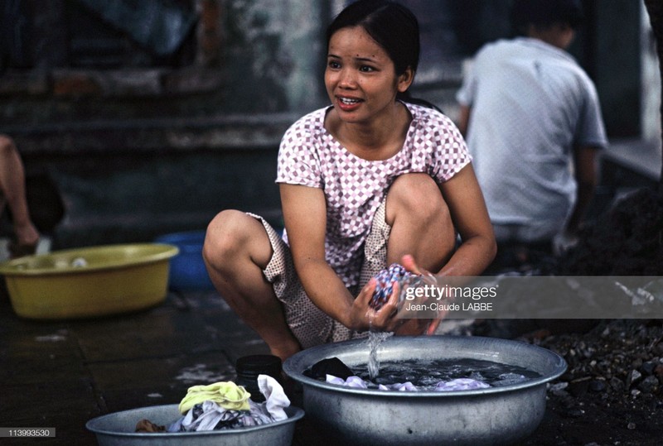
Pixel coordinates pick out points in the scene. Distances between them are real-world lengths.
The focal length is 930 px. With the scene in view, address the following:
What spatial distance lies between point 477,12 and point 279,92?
188cm

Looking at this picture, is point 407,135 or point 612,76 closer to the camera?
point 407,135

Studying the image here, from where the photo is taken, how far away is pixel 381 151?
293 cm

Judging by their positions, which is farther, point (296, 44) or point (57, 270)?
point (296, 44)

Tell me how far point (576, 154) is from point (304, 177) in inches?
93.8

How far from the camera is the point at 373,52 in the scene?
8.98ft

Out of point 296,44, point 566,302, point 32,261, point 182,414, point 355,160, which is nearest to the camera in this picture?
point 182,414

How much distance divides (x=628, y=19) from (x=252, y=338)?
184 inches

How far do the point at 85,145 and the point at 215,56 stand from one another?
3.13 ft

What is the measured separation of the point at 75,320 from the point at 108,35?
2.25 meters

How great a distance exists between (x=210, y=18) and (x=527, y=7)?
6.54ft

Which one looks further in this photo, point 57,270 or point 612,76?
point 612,76

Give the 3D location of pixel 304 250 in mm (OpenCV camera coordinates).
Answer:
(-81, 82, 2773)

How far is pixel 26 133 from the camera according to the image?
550cm

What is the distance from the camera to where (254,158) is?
5855 millimetres

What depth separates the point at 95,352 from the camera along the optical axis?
3693 mm

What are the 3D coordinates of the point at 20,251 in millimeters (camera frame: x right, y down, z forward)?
(-1608, 150, 4781)

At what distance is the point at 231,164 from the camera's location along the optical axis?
5.86 m

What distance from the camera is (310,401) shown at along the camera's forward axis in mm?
2344

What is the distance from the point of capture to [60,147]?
18.3 ft

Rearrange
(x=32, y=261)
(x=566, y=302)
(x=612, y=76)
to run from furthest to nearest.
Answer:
(x=612, y=76) → (x=32, y=261) → (x=566, y=302)

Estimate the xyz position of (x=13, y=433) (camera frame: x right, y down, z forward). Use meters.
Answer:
(-0.92, 0.61, 2.67)

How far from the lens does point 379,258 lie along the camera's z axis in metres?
2.99
